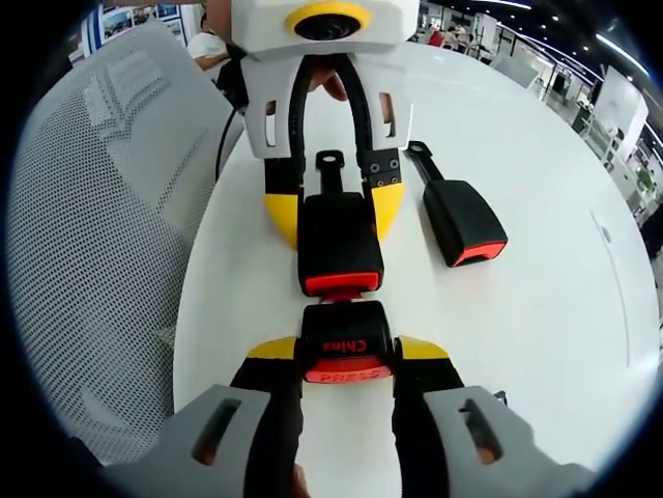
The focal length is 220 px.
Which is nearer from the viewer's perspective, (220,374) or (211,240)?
(220,374)

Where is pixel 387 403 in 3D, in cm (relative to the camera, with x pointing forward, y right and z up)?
(10.9, 3.1, -9.5)

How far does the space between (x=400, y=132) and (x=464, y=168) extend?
144mm

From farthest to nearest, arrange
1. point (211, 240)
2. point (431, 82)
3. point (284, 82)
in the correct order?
point (431, 82)
point (211, 240)
point (284, 82)

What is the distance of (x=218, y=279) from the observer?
5.99 inches

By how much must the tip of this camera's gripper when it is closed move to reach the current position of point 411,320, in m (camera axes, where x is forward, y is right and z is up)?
(0.011, 0.045, 0.015)

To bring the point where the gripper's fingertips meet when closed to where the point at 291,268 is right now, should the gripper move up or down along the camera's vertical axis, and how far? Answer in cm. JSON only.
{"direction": "up", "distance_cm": 4.8}

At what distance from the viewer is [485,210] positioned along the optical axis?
14.3 centimetres

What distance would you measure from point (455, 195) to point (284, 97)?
14.0cm

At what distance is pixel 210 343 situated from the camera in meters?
0.127

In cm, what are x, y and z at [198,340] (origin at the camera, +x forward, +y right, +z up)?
(12.7, -10.3, -6.7)

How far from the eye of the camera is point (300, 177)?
0.125 meters

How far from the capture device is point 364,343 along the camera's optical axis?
0.345ft

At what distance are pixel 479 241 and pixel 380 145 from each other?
3.63 inches

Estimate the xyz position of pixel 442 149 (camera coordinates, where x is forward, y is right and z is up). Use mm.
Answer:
(222, 124, 119)

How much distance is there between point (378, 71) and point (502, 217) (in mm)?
182

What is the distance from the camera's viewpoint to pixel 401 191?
137 mm

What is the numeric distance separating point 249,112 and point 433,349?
0.507 feet

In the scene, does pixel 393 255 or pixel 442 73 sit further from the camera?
pixel 442 73

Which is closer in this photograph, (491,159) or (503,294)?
(503,294)

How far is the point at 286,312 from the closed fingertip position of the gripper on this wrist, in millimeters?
46

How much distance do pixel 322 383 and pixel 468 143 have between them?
310mm

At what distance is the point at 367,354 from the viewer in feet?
0.335

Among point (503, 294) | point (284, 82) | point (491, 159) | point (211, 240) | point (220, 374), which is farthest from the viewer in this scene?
point (491, 159)

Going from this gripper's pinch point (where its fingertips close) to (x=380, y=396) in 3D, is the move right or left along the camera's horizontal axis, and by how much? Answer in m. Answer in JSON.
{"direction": "right", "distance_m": 0.022}

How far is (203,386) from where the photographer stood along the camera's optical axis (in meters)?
0.110

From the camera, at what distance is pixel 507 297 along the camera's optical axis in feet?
0.456
